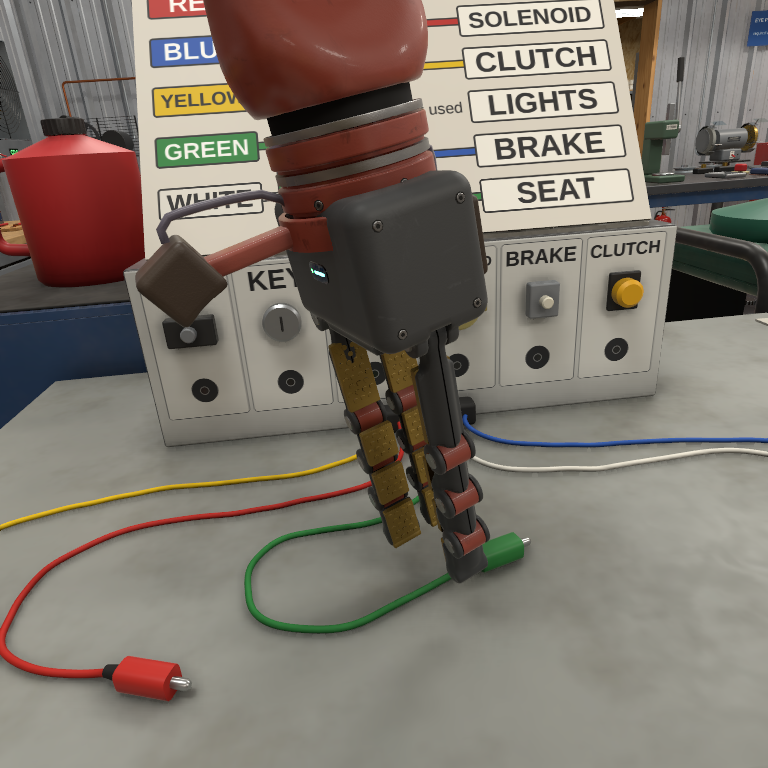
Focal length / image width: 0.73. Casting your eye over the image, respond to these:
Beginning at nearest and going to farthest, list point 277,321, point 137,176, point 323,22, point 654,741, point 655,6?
point 323,22 < point 654,741 < point 277,321 < point 137,176 < point 655,6

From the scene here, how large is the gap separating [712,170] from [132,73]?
424.5 cm

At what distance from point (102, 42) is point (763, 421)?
5.368m

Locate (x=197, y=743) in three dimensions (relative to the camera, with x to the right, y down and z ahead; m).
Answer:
(-0.082, 0.158, 0.248)

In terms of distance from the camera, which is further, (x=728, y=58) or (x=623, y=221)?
(x=728, y=58)

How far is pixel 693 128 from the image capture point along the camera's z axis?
5106 mm

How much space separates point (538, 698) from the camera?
0.257 metres

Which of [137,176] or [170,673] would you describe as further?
[137,176]

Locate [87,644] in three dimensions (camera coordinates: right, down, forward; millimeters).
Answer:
(-159, 140, 303)

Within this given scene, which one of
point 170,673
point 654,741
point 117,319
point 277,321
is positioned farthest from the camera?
point 117,319

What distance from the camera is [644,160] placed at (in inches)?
109.65

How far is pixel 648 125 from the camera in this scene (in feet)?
8.902

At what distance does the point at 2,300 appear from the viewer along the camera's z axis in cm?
74.1

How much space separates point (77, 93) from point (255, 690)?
214.42 inches

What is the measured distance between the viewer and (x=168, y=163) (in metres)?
0.463

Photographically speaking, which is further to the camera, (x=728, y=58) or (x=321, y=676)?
(x=728, y=58)

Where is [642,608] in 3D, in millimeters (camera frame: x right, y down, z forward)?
(138, 120, 301)

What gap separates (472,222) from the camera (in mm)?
207

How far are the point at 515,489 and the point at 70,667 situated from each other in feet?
0.958

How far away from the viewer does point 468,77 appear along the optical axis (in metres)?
0.487

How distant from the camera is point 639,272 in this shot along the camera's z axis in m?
0.485

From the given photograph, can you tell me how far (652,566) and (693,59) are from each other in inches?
234.99

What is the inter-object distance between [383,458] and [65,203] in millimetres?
671
